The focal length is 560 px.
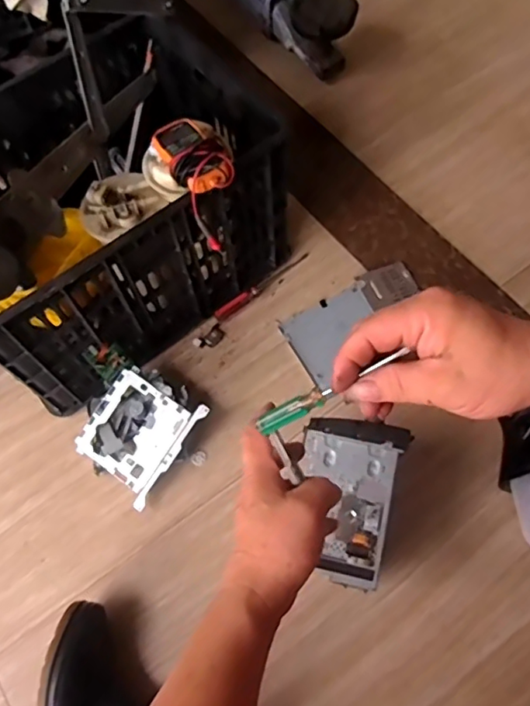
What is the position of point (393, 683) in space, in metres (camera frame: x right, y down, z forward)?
(0.164, 0.424, 0.698)

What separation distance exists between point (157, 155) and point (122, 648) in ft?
2.127

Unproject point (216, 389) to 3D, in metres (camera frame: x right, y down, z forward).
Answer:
(-0.078, 0.061, 0.893)

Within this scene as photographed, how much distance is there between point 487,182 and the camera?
3.612 feet

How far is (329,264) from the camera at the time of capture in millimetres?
992

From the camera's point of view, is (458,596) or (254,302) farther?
(254,302)

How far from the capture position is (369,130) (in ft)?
3.602

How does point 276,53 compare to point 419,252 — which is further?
point 276,53

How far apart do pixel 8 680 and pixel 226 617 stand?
58.7cm

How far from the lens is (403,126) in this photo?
1.097 meters

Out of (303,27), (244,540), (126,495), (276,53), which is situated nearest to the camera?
(244,540)

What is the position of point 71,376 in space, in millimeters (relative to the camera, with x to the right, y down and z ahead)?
(-292, 38, 850)

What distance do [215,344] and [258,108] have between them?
0.360 metres

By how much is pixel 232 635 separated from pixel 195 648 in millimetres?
21

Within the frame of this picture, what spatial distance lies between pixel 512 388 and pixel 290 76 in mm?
1073

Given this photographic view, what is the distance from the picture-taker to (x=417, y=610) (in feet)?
2.398

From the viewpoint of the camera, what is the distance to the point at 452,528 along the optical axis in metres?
0.769

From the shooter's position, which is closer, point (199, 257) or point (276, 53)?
point (199, 257)

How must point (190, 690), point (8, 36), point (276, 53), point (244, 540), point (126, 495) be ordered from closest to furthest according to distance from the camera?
point (190, 690)
point (244, 540)
point (126, 495)
point (8, 36)
point (276, 53)

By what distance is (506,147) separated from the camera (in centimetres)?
110.8

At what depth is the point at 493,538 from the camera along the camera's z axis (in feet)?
2.513

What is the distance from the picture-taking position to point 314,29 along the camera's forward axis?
3.466ft

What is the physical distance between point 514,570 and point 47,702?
2.013ft
